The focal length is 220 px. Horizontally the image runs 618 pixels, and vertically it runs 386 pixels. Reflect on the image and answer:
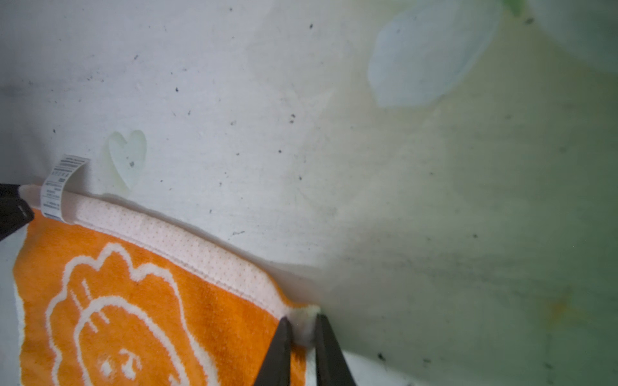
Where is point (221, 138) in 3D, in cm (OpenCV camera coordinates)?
(-4.0, -3.1, 10.7)

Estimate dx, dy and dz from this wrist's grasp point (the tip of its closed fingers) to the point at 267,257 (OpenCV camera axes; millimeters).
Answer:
(-16, -27, 9)

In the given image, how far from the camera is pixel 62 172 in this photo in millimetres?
148

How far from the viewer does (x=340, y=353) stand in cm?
7.0

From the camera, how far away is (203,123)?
11.0cm

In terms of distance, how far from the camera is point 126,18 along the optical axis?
0.404 feet

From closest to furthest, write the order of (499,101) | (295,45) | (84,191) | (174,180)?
(499,101), (295,45), (174,180), (84,191)

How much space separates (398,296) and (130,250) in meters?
0.150

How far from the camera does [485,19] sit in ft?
0.233

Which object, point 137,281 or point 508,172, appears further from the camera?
point 137,281

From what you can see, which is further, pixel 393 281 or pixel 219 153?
pixel 219 153

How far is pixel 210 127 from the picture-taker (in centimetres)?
10.9

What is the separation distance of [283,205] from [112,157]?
0.119m

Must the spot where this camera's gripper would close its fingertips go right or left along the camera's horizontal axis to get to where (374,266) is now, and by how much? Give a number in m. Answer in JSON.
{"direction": "right", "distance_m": 0.030}

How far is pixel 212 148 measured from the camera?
0.360 feet

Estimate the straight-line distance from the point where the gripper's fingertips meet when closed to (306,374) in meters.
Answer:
0.019

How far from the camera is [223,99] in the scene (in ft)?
0.346

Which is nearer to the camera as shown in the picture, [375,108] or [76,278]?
[375,108]

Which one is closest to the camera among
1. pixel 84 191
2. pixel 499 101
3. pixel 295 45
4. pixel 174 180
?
pixel 499 101

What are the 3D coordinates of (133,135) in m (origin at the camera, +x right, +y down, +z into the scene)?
(-0.100, -0.038, 0.128)

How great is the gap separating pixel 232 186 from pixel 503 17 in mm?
116

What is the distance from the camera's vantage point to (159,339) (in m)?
0.128

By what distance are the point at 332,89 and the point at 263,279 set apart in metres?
0.084

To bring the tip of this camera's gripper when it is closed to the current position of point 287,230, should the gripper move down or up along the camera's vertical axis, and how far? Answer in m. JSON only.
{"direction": "up", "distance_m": 0.039}

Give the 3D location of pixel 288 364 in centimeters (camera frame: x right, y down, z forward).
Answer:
(-0.5, 4.9, 7.0)

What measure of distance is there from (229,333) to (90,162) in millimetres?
139

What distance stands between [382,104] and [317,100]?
0.026m
